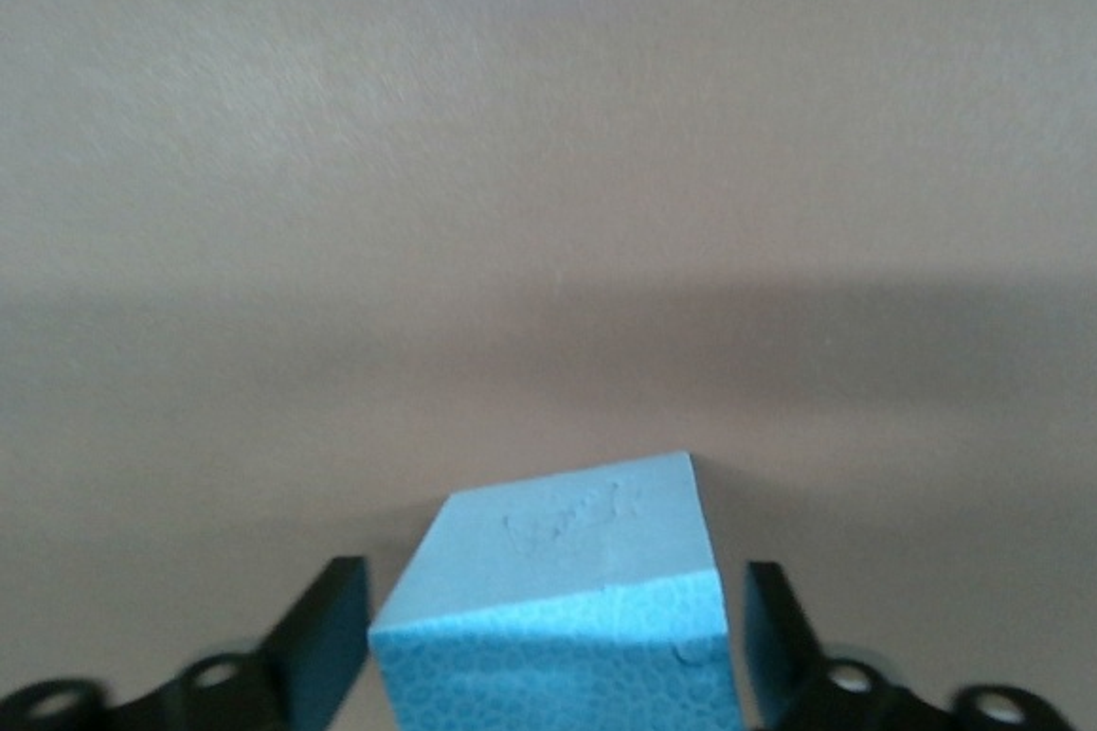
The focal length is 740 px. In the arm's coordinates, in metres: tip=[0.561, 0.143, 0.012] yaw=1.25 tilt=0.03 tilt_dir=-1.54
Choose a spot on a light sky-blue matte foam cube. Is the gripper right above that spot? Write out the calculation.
Light sky-blue matte foam cube: at (550, 637)
Where the gripper would land: (562, 585)
Offset right in the picture ≈ 0.002 m
Offset up in the picture ≈ 0.012 m, after correcting for the viewing angle (in raw pixels, the point is below the landing spot)
Picture right, in the arm's axes = (cos(yaw), sin(yaw)) = (cos(1.25), sin(1.25)) = (0.315, 0.949)
Picture up, in the arm's axes = (-sin(yaw), cos(yaw)) = (-0.949, 0.315)
Move = offset right × picture right + offset up × picture up = 0.002 × (0.315, 0.949) + 0.012 × (-0.949, 0.315) = (-0.011, 0.006) m
Goal = tip + move = (0.561, 0.143) + (-0.011, 0.006) = (0.550, 0.149) m
Distance to move = √((-0.011)² + 0.006²) = 0.013 m
Lined up (within 0.02 m)? 0.013 < 0.02, so yes
